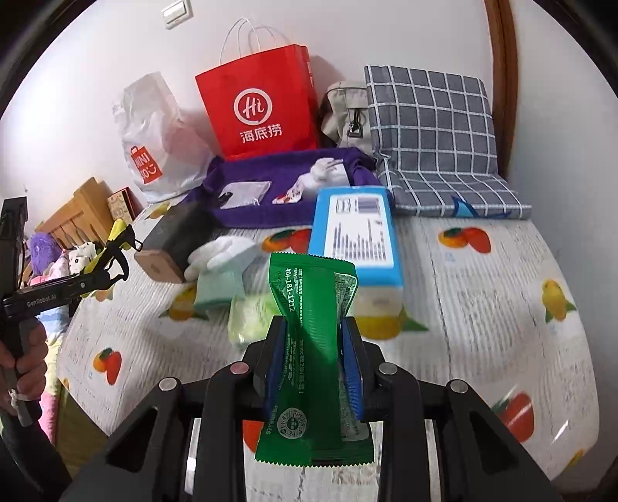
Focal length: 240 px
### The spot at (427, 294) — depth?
about 239 millimeters

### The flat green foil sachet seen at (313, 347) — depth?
about 101 millimeters

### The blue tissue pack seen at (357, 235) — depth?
about 235 millimeters

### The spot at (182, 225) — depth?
about 310 millimeters

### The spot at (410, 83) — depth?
about 315 millimeters

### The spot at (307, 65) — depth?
about 381 millimeters

